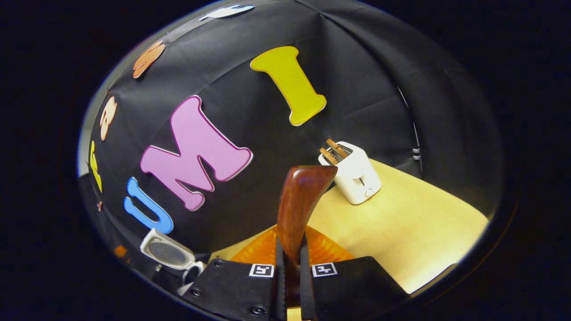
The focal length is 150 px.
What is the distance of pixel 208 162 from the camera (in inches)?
15.37

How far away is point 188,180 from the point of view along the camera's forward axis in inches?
15.43

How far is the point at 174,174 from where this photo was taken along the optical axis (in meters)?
0.368

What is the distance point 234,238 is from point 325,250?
0.677m

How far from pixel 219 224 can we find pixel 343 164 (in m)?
0.552

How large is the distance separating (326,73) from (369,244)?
1.910 ft

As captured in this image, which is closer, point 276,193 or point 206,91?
point 206,91

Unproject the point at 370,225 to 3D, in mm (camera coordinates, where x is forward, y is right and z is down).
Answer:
(305, 228, 189)

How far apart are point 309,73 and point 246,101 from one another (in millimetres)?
225

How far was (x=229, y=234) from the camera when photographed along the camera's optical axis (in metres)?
0.565

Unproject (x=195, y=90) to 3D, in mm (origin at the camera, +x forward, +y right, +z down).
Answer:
(299, -266, -244)

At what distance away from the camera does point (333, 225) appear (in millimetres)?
407

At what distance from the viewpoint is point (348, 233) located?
338mm

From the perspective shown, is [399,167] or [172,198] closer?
[172,198]

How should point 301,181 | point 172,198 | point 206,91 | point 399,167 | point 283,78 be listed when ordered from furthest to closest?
1. point 399,167
2. point 172,198
3. point 283,78
4. point 206,91
5. point 301,181

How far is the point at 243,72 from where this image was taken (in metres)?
0.316

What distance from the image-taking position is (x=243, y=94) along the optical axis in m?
0.347

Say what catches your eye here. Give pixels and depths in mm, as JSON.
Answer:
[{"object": "wooden spoon", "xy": [301, 204], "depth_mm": 85}]
